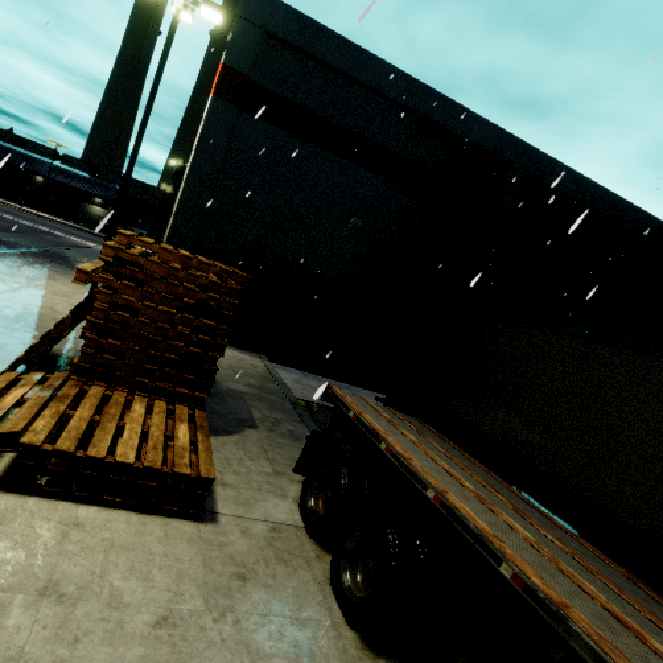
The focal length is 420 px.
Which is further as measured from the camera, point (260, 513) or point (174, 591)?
point (260, 513)

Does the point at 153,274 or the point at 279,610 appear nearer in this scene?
the point at 279,610

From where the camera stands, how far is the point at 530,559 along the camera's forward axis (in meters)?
3.55

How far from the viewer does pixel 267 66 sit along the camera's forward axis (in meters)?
13.4

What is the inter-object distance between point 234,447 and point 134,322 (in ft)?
8.35

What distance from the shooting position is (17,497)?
3890 mm

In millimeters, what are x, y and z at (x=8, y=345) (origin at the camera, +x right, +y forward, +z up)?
(-5945, 7295, -257)

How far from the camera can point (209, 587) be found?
3797 millimetres

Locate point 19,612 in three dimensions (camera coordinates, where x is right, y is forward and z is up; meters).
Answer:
(-2.23, 2.86, -2.00)

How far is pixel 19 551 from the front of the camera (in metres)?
3.33

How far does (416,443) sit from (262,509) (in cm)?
220

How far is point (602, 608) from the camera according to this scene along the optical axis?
3278 mm

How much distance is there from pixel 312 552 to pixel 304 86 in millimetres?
14000

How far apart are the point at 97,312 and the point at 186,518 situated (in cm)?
306

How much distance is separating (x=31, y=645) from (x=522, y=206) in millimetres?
19245

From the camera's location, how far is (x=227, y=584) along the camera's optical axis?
3.92 meters

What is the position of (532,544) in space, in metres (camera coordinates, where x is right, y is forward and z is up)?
(1.75, 3.90, -1.87)

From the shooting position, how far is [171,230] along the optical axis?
13.2m

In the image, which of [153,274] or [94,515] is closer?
[94,515]

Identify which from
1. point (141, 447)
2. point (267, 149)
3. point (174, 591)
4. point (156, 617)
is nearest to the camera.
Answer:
point (156, 617)

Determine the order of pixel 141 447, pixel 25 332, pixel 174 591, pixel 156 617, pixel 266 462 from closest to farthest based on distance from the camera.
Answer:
pixel 156 617, pixel 174 591, pixel 141 447, pixel 266 462, pixel 25 332

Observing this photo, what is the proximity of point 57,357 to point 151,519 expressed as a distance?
4.89 m

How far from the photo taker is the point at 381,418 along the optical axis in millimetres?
6409
